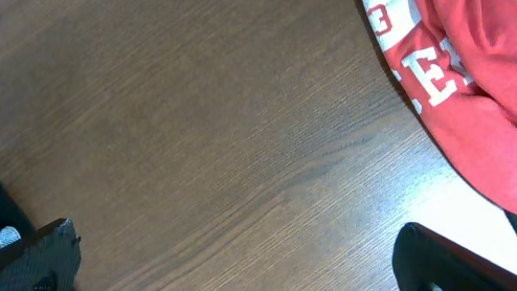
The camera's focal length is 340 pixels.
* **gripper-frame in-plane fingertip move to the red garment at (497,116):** 22.9 cm right, 5.4 cm down
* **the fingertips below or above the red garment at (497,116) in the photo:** below
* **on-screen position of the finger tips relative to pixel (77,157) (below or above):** below
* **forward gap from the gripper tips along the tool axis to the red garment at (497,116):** 19.8 cm
